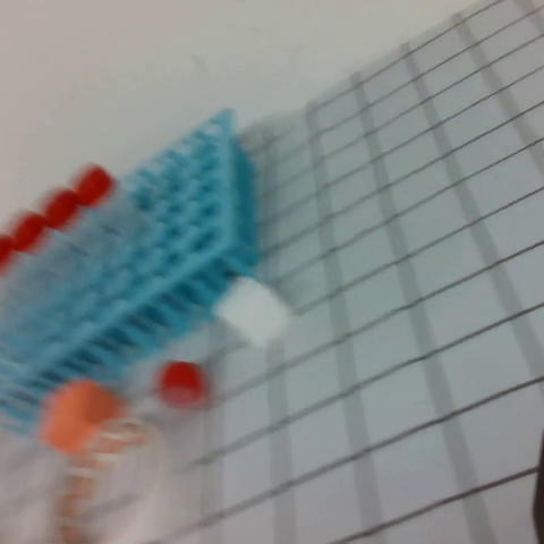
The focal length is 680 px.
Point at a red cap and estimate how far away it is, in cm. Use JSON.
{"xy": [94, 184], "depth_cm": 44.6}
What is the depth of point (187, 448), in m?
0.384
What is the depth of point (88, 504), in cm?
40.6
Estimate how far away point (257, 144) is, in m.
0.566
